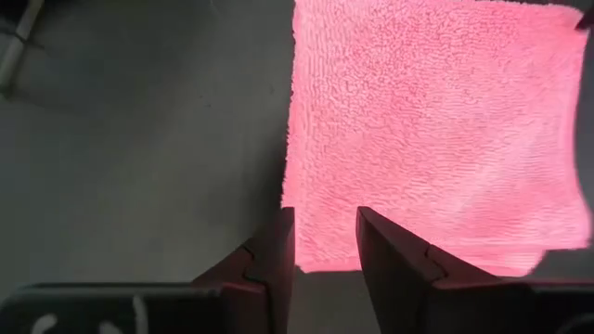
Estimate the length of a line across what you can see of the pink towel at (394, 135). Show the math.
Actual span ≈ 16.6 cm
Edge pixels: (290, 134), (572, 139)
Span in pixels = √((572 - 290)² + (139 - 134)²) = 282 px
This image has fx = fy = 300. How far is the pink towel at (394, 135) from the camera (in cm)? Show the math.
Distance = focal length · actual span / span in pixels = 300 · 16.6 / 282 = 17.7 cm
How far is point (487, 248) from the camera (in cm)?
17.1
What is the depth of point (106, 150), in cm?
16.9
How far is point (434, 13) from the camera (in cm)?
17.1
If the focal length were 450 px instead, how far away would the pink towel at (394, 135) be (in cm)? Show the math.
Distance = focal length · actual span / span in pixels = 450 · 16.6 / 282 = 26.5 cm
